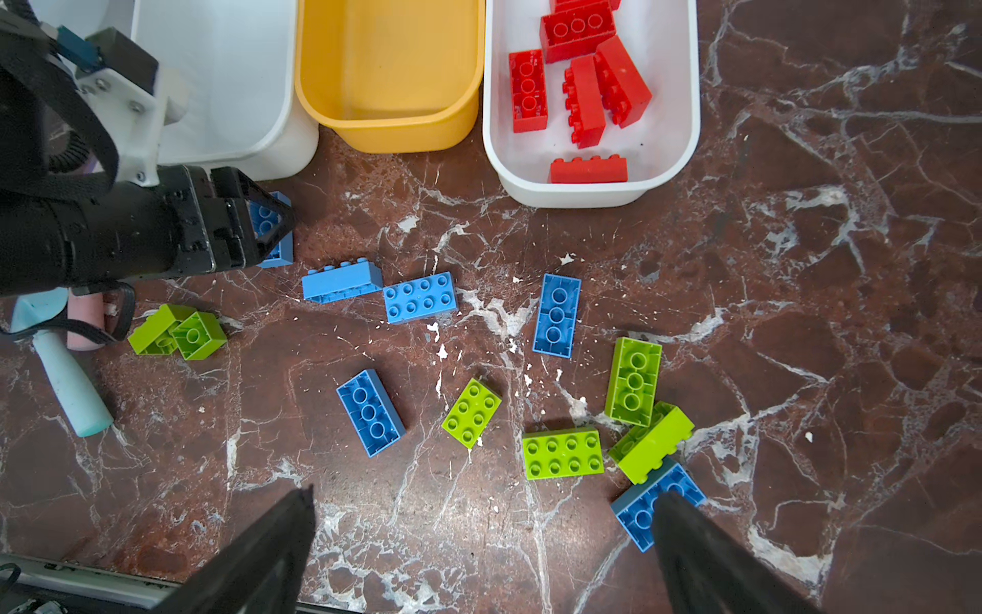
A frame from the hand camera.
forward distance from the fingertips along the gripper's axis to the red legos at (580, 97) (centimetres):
28.7
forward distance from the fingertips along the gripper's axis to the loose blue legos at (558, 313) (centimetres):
20.7
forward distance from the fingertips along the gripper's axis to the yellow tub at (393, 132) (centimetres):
27.0
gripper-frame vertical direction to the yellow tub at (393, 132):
up
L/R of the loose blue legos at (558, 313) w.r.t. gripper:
right
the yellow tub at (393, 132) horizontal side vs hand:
left
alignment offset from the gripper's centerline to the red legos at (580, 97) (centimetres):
9.4 to the right and 10.6 up
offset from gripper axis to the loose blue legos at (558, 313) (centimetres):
7.3 to the right and 5.3 down
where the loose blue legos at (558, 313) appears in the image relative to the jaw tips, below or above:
above
